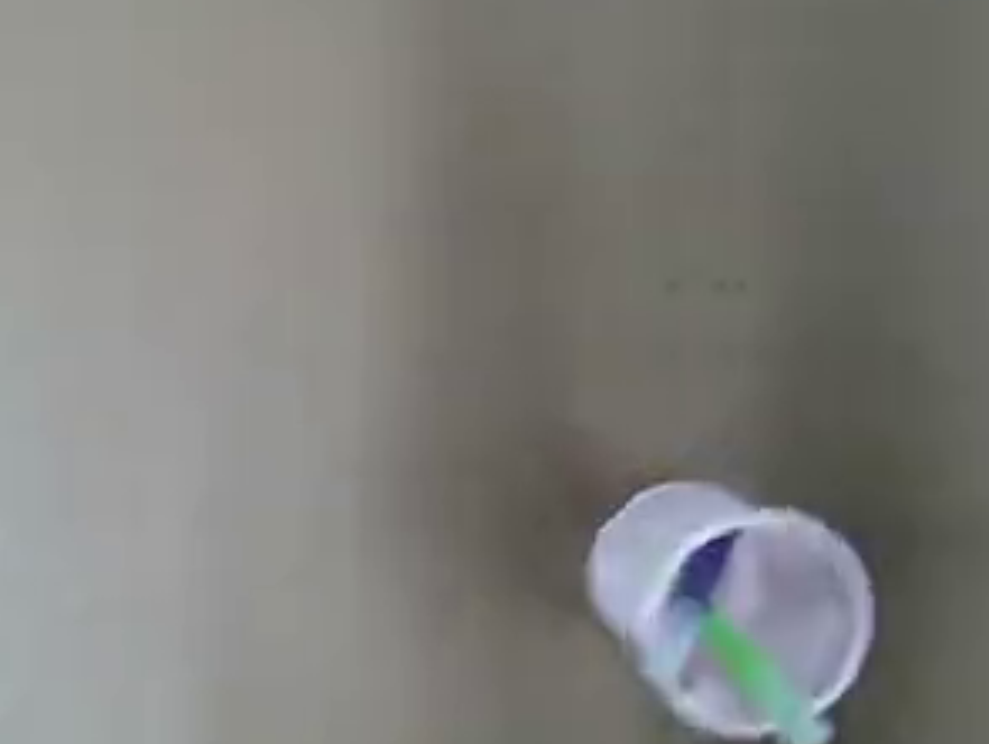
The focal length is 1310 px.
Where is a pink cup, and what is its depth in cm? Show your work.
Pixel: (815, 594)
Endpoints: (630, 499), (832, 702)
Size in the image = √((832 − 630)² + (702 − 499)²) = 286 px
Real size ≈ 12.0 cm
Depth = focal length × real size / size in the image = 1310 × 12.0 / 286 = 55.0 cm
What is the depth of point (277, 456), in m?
0.595
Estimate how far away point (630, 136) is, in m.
0.590
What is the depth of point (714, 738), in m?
0.617
